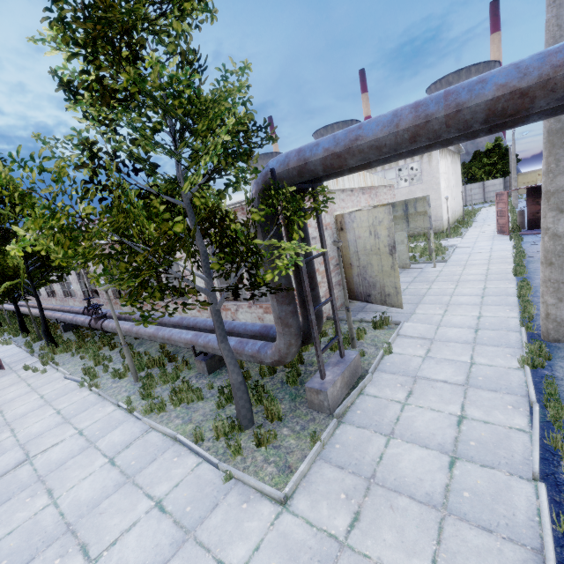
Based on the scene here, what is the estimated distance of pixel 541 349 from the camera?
21.1ft

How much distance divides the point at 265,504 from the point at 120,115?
6696 mm

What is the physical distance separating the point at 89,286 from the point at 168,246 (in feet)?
76.7

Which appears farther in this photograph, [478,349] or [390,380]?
[478,349]

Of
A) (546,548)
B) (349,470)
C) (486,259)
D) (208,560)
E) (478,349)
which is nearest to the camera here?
(546,548)

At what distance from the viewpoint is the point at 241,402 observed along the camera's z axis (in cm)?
601

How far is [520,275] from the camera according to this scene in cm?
1170

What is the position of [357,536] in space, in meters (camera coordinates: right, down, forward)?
(1.00, 3.36, 3.73)

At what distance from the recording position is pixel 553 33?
18.4 feet

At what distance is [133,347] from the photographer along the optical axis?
494 inches

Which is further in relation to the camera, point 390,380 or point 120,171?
point 390,380

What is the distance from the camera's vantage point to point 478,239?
20.9m

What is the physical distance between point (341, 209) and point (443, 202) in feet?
62.8

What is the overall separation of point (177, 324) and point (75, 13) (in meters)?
9.16

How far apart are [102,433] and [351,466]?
20.1 ft

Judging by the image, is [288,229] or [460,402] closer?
[288,229]

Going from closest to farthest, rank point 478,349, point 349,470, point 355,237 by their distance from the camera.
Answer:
1. point 349,470
2. point 478,349
3. point 355,237

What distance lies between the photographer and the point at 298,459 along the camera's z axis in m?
5.10

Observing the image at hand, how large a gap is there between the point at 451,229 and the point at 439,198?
3.03 m

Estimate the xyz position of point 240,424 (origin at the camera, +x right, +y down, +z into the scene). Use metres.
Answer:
(-0.91, 3.09, 6.12)

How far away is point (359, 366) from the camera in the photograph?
7211mm

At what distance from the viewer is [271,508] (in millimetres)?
4328

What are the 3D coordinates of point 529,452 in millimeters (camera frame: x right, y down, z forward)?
(3828, 2641, 4367)
